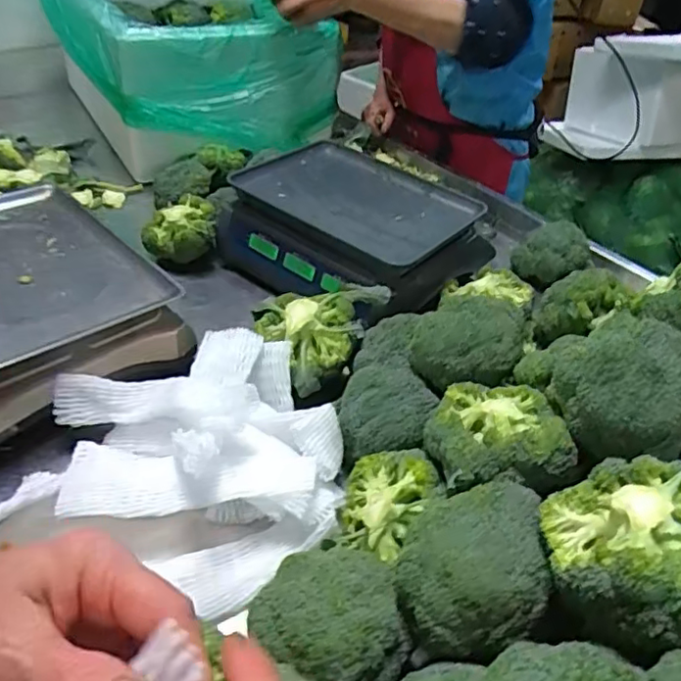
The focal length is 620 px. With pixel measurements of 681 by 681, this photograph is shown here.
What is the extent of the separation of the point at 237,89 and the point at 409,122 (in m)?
0.413

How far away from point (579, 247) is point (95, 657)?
0.906m

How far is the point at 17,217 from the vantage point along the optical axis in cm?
80.7

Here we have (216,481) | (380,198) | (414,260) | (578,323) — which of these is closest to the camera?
(216,481)

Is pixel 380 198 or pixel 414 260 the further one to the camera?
pixel 380 198

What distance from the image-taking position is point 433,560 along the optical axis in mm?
460

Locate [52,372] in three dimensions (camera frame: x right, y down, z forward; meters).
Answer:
(-0.297, 0.033, 0.653)

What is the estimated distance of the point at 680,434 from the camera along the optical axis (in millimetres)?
476

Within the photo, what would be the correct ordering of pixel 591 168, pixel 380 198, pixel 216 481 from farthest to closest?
1. pixel 591 168
2. pixel 380 198
3. pixel 216 481

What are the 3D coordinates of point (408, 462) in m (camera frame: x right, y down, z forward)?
(0.064, 0.113, 0.581)

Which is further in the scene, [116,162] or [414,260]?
[116,162]

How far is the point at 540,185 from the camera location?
2023 millimetres

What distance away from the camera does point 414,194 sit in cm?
94.9

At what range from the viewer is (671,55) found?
1669 millimetres

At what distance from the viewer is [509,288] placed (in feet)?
2.761

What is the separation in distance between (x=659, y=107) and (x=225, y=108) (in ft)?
4.667

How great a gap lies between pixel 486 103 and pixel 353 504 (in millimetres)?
903

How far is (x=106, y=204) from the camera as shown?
1046mm

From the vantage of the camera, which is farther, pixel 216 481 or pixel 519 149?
pixel 519 149

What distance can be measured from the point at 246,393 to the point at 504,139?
0.937 metres

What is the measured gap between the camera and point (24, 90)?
4.402ft

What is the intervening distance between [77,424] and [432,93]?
97.4 cm

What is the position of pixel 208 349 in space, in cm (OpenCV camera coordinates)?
(-14.7, 0.9, 69.6)
